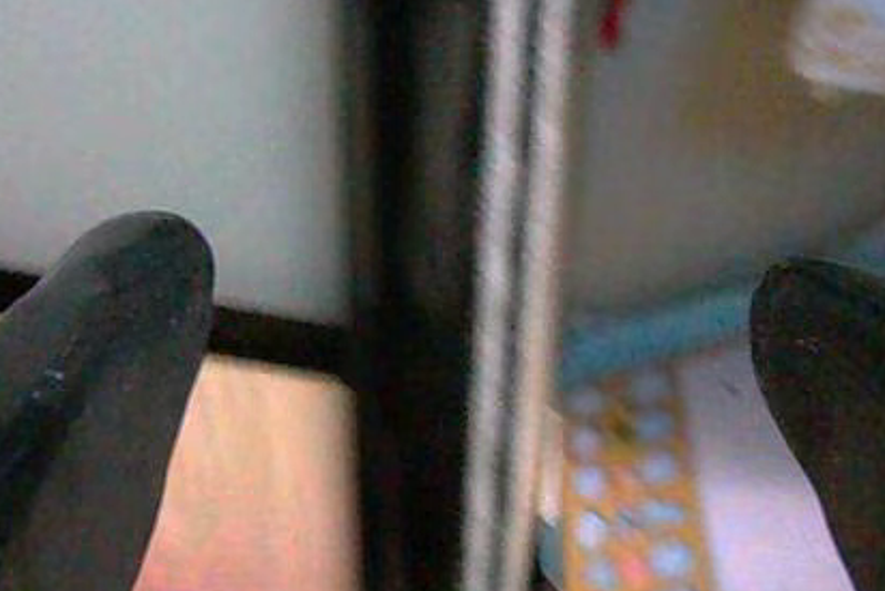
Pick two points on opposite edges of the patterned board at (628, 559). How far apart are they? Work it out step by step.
Real size ≈ 11.3 cm
Edges: (564, 569), (704, 549)
Apparent size = √((704 - 564)² + (569 - 549)²) = 141 px
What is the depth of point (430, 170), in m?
0.25
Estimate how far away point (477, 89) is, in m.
0.24
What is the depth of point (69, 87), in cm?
27.9
